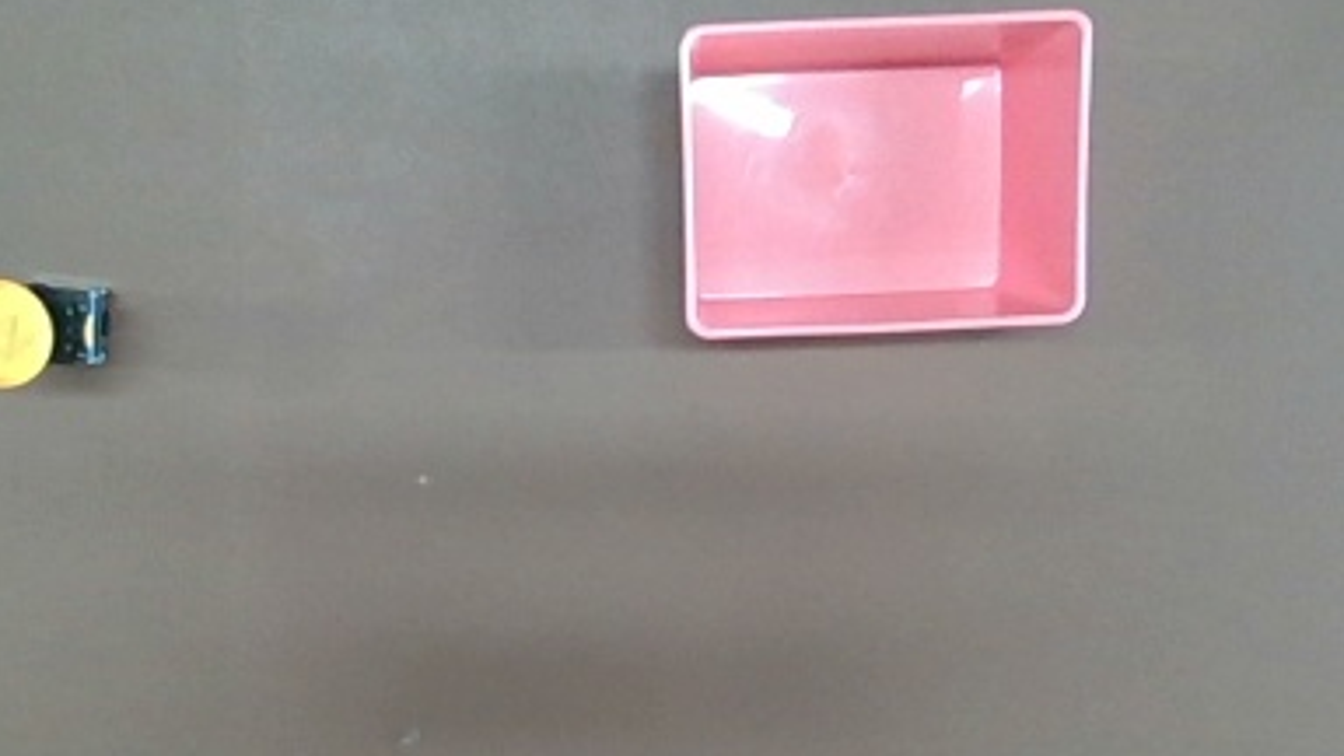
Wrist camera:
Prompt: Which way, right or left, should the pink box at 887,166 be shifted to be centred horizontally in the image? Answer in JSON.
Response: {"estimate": "left"}

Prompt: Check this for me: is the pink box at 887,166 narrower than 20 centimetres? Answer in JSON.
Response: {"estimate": true}

